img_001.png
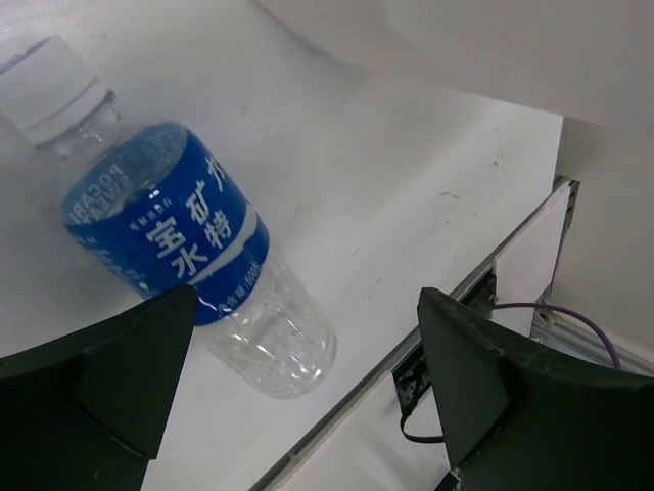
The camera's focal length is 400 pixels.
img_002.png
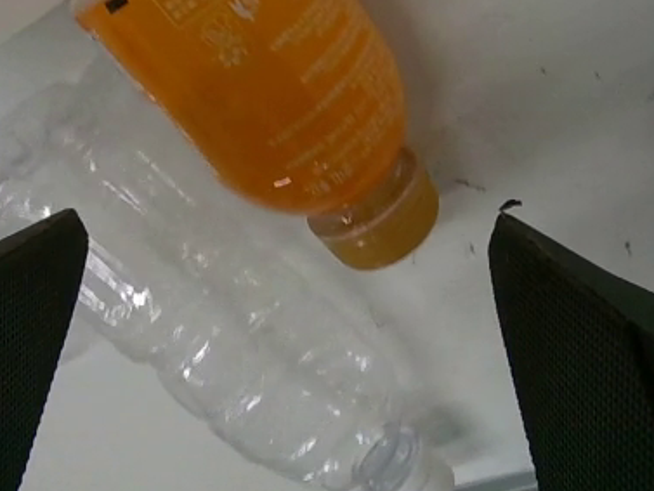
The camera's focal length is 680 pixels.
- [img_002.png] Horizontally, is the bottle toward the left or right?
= left
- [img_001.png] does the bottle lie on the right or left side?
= left
